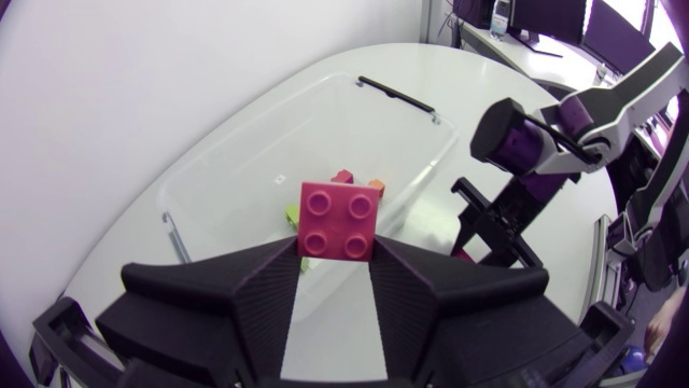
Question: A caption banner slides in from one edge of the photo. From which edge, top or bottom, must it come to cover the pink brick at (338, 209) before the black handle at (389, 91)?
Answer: bottom

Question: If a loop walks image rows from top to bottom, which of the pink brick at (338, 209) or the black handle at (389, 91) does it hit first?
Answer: the black handle

